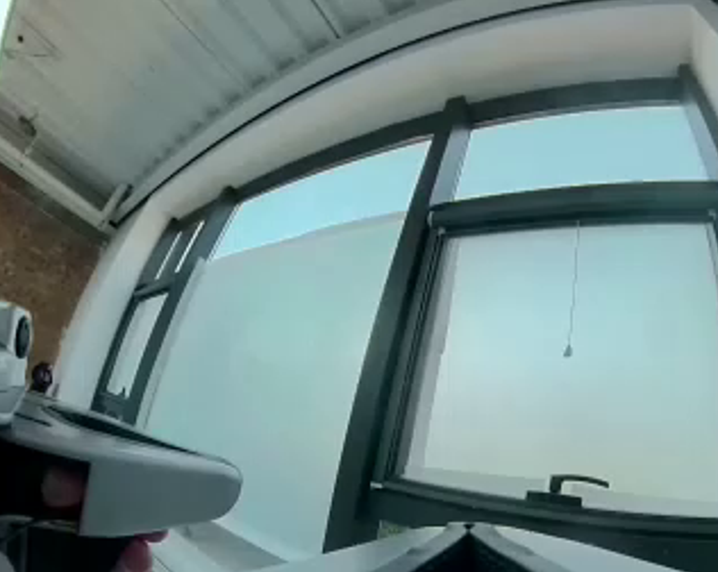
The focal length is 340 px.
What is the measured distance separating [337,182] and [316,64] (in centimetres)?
57.9

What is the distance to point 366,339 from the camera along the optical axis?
1070 mm

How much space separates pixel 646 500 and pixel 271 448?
3.615 feet

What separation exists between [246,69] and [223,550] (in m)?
2.287

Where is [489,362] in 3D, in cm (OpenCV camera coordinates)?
(32.6, 18.9, 80.8)

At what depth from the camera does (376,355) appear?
0.883m

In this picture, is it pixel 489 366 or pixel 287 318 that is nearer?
pixel 489 366

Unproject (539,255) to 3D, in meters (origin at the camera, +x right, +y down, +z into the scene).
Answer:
(0.501, -0.104, 0.889)

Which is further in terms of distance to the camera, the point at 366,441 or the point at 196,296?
the point at 196,296

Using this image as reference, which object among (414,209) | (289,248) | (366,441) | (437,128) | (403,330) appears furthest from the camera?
(289,248)

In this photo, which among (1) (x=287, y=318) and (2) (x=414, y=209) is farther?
(1) (x=287, y=318)

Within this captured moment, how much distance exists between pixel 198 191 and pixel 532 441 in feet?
8.969

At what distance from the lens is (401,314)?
91.9 cm

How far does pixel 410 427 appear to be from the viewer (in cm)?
81.5

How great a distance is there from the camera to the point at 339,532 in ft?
2.246

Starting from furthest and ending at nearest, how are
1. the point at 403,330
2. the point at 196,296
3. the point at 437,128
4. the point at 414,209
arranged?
the point at 196,296
the point at 437,128
the point at 414,209
the point at 403,330

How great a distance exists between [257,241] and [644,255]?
1.784m

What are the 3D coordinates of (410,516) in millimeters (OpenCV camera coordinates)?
(88, 508, 652)

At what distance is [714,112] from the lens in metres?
0.667

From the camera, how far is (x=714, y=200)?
1.834 feet

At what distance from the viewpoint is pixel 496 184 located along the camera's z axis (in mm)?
1155

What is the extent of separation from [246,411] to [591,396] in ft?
3.857

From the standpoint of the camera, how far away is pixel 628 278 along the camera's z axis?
0.699 m
